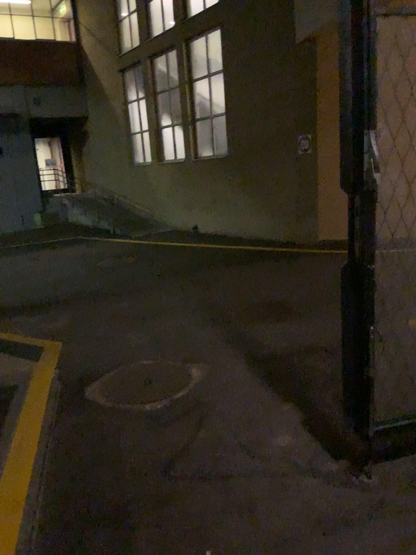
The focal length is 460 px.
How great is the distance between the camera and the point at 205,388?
3250mm

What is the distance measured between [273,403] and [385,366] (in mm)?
1062

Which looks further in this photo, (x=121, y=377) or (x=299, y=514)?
(x=121, y=377)

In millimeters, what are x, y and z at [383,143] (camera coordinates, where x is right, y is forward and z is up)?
(717, 1874, 521)

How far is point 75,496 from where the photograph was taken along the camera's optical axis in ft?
7.25

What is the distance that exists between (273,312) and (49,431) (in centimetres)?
280

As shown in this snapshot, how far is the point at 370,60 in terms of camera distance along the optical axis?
5.99 ft

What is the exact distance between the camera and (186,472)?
7.62ft

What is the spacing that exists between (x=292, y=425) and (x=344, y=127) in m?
1.71

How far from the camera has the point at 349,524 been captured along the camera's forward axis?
75.4 inches

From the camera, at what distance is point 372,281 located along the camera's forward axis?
6.60 ft

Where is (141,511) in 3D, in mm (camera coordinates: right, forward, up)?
(-298, 2072, -1079)

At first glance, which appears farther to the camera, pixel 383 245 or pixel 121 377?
pixel 121 377

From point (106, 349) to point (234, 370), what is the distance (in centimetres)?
132

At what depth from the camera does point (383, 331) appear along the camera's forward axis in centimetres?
205

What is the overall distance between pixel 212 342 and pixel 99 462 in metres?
1.83

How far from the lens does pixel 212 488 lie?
2195 millimetres

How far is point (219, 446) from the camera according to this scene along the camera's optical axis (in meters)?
2.53

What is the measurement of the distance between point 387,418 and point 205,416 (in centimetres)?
113

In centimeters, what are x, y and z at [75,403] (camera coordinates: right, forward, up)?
(-90, 318, -91)
